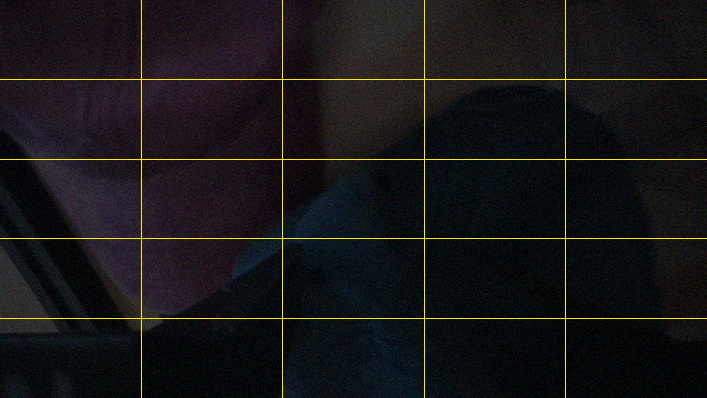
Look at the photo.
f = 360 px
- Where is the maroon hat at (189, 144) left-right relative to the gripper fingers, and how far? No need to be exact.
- Left by 7 cm.
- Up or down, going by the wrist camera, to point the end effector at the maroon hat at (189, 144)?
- Up.
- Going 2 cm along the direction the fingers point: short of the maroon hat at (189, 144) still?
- Yes.
